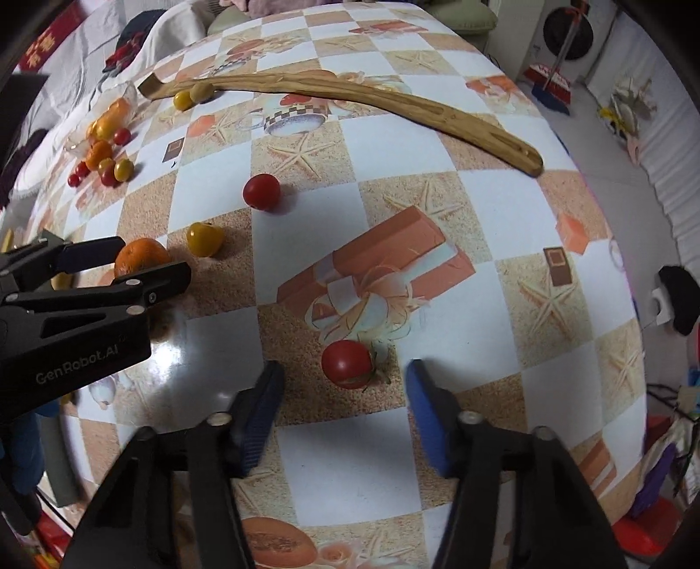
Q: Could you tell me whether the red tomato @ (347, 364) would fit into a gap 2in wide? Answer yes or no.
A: Yes
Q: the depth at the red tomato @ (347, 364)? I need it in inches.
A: 4.3in
